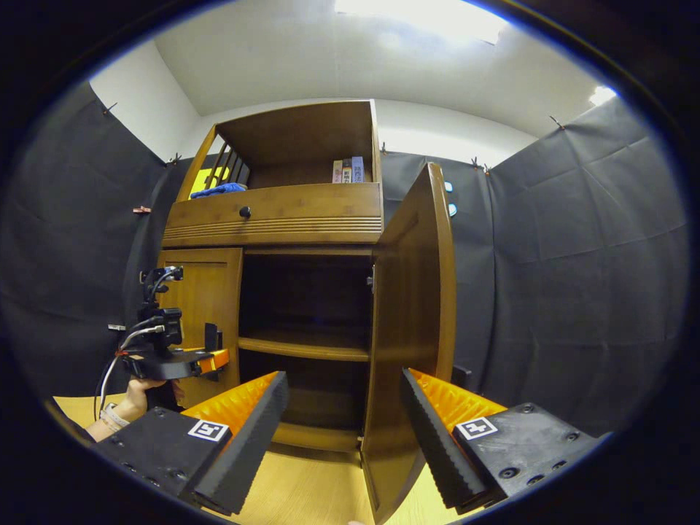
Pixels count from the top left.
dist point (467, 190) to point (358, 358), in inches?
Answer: Roughly 42.8 in.
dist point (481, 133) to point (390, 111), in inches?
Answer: Roughly 31.3 in.
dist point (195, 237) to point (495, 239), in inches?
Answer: Roughly 47.5 in.
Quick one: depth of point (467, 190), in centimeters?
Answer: It's roughly 105.6 cm from the lens.
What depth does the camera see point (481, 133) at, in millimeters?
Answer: Estimated at 1453 mm.
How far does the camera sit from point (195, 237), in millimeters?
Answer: It's 468 mm away.
